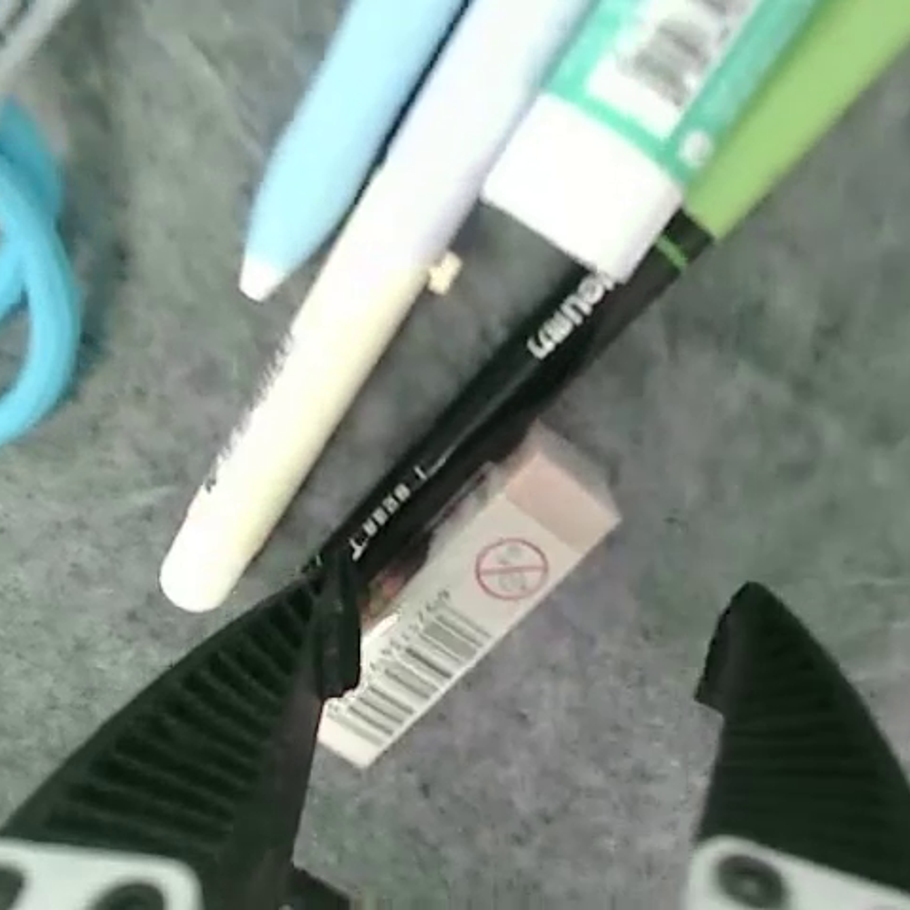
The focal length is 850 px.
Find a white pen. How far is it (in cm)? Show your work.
Pixel: (351, 323)
Opposite edges: (321, 268), (404, 316)
Apparent size = √((404 − 321)² + (316 − 268)²) = 96 px
Physical size ≈ 1.2 cm
Distance = focal length × physical size / apparent size = 850 × 1.2 / 96 = 10.6 cm
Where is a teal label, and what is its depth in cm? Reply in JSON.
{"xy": [662, 112], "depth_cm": 8.7}
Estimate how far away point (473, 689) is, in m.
0.144
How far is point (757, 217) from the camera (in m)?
0.111
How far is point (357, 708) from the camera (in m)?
0.128
